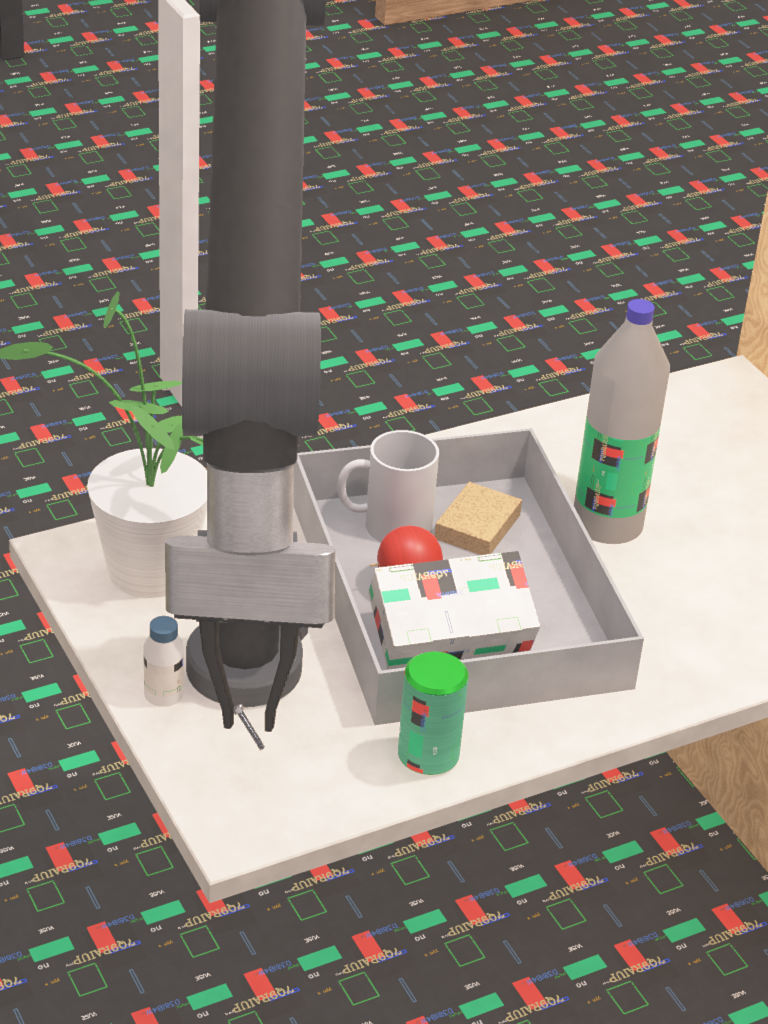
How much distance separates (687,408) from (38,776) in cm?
115.9

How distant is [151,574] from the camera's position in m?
2.463

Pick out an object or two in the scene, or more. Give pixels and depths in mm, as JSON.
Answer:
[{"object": "can", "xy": [432, 712], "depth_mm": 2232}]

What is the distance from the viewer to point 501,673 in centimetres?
234.8

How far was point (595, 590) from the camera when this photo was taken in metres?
2.498

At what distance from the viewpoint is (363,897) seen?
10.338 ft

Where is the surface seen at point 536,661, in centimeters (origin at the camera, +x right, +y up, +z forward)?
(16.5, -16.2, 235.1)

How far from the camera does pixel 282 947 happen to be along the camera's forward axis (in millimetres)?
3068

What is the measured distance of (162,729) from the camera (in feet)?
7.620

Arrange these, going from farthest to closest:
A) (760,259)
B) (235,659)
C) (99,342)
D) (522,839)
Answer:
(99,342), (522,839), (760,259), (235,659)

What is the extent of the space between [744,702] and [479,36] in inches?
131.39

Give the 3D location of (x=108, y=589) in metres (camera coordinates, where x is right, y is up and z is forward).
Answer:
(-0.317, -0.089, 2.500)

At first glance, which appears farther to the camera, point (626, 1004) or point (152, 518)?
point (626, 1004)

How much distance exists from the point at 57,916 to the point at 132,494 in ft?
2.952

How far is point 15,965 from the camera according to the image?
9.889 ft

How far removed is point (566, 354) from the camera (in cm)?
431.5

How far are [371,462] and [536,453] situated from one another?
22.7 centimetres

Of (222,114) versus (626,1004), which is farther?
(626,1004)
